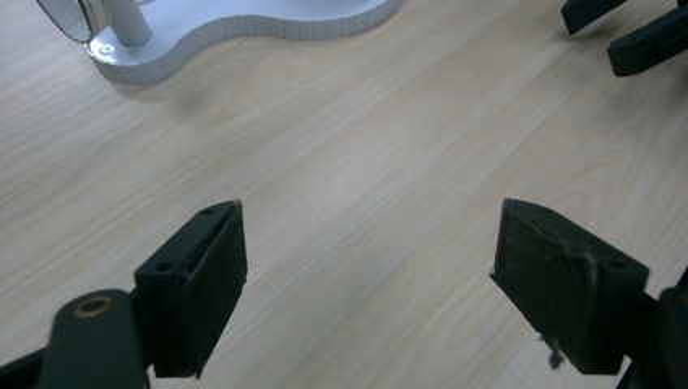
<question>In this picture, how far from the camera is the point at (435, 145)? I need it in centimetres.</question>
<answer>21.6</answer>
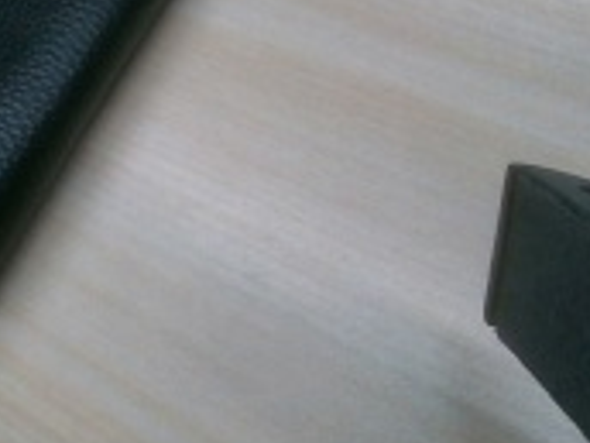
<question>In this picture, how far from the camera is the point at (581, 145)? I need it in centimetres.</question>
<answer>15.2</answer>
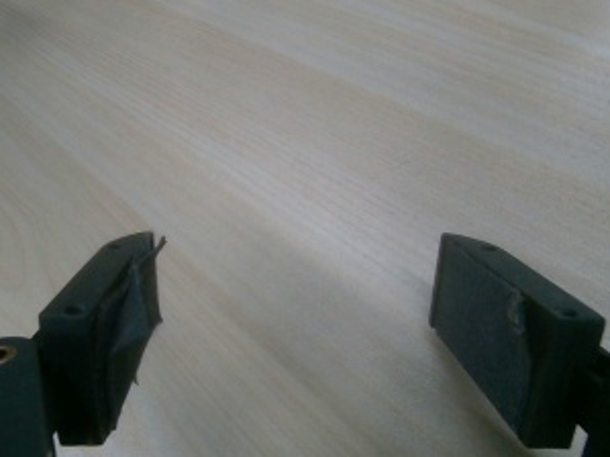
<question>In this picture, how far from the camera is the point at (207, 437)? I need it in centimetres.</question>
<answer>11.7</answer>
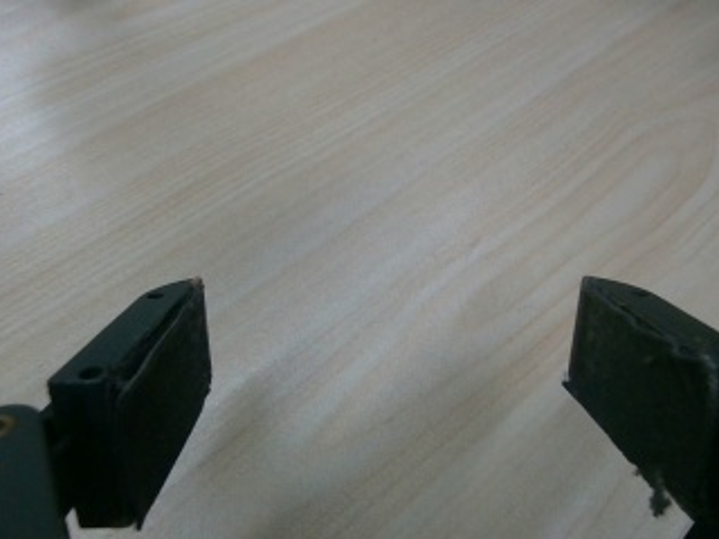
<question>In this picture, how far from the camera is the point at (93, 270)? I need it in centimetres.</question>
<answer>13.3</answer>
